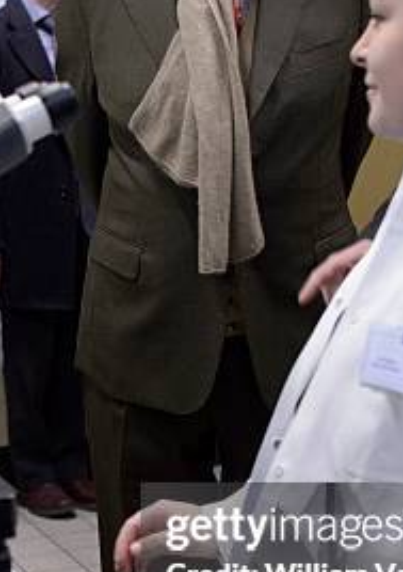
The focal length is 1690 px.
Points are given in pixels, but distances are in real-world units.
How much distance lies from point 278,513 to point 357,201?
3.44 metres

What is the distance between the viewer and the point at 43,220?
482cm

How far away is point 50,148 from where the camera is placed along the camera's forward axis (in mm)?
4847

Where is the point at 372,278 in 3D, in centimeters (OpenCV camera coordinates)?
(17, -1, 170)

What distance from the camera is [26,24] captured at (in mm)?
4743

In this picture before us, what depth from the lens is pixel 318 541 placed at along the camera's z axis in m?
1.69

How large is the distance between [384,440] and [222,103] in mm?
1183

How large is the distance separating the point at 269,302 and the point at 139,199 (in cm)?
27

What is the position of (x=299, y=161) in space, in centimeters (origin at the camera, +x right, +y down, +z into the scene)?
(16, -20, 275)

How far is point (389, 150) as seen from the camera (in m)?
5.03

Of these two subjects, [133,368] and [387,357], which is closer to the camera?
[387,357]

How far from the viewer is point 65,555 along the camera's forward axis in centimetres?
446

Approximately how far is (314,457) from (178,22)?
124cm

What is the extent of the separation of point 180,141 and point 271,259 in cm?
24

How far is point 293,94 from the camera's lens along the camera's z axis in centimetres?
271

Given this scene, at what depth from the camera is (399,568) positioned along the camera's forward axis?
5.11 ft

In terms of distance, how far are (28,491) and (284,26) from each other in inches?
101

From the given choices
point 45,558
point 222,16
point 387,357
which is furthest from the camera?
point 45,558

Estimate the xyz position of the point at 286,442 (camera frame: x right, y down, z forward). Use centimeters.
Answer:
(9, 16, 168)

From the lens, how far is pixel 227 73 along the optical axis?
2.67 m

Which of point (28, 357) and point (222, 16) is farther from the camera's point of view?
point (28, 357)

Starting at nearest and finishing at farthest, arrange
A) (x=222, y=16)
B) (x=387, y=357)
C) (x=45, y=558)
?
(x=387, y=357), (x=222, y=16), (x=45, y=558)
